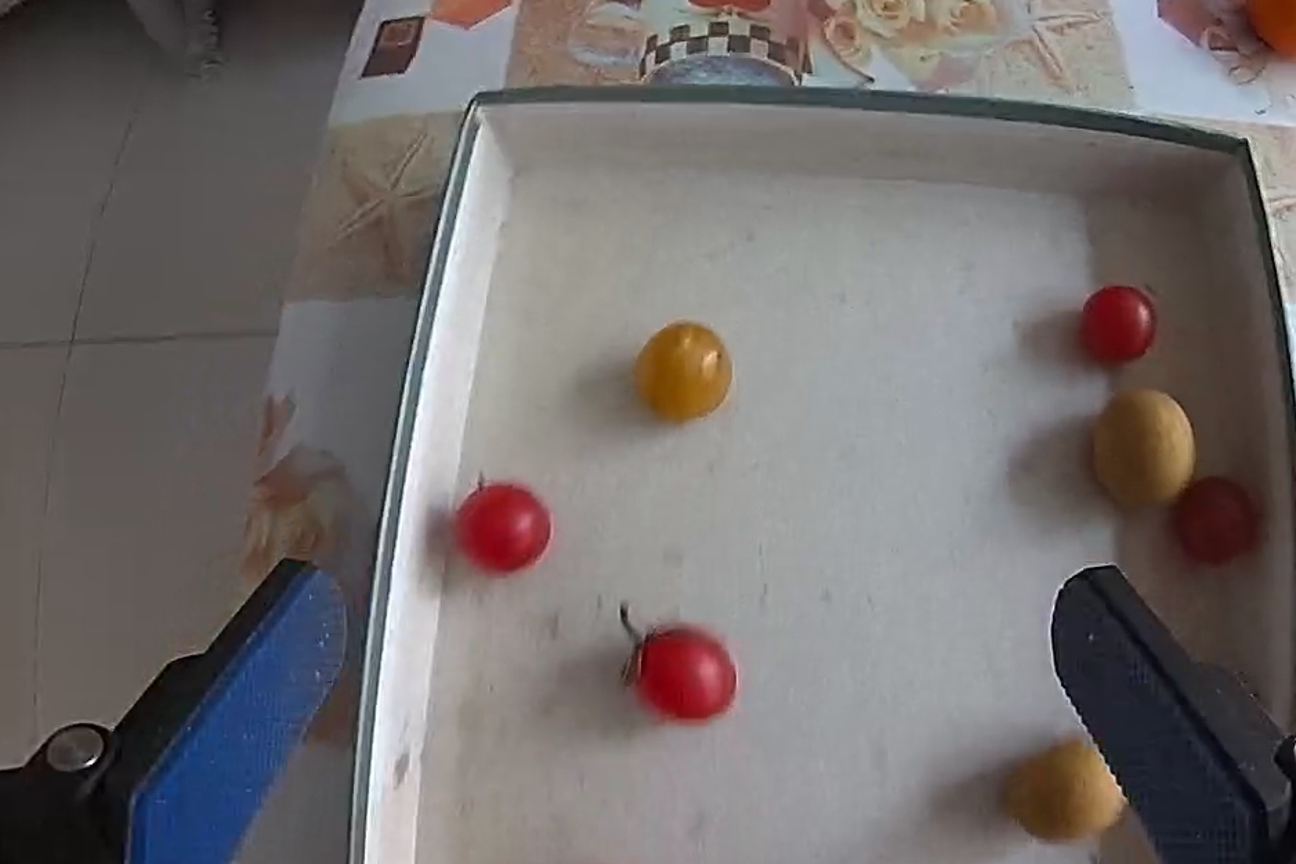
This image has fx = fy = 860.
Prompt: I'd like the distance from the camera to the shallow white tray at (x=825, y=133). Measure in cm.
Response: About 21.8 cm

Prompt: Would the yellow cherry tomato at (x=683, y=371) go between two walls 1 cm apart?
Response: No

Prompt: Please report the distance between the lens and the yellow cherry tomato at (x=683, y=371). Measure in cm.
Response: About 19.9 cm

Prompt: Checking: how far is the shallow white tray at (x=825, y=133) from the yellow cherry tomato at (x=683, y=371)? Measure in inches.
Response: About 2.9 in

